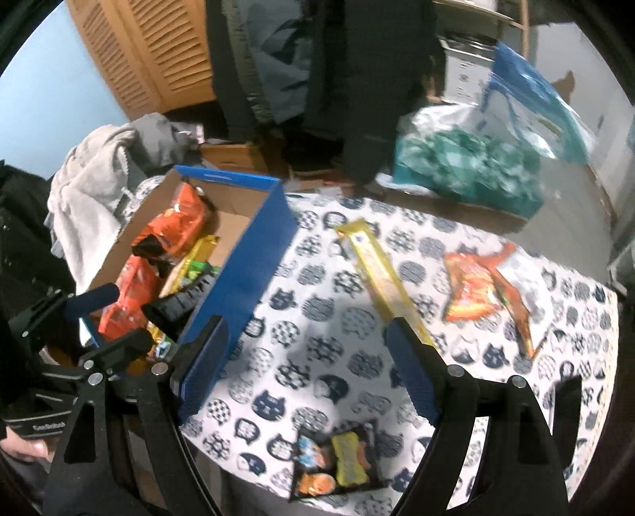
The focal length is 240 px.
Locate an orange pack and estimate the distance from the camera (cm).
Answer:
(472, 286), 24.1 cm

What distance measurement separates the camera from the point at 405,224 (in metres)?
0.333

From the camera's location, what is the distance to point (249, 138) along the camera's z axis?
0.613 meters

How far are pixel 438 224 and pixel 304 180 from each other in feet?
2.028

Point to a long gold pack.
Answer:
(381,278)

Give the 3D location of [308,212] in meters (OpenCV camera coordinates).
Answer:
(0.001, -0.071, 0.382)

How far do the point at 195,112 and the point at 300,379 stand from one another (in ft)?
3.531

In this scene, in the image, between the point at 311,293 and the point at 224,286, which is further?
the point at 311,293

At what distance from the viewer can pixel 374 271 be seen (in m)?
0.283

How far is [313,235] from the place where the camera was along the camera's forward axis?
1.181 ft

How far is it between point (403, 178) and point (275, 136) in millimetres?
395

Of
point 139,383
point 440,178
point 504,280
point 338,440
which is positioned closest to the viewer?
point 139,383

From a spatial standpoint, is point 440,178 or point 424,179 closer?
point 440,178

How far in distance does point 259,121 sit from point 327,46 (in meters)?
0.271

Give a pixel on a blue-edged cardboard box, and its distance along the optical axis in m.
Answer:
(246, 242), 0.264 m

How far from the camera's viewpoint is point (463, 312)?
241mm

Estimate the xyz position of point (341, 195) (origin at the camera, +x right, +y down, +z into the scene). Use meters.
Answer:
(0.099, -0.178, 0.697)

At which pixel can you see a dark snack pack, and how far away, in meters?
(337, 461), 0.178 meters

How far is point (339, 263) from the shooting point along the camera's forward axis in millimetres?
321

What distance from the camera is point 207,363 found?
0.280 ft

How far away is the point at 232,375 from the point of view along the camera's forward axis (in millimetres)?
287
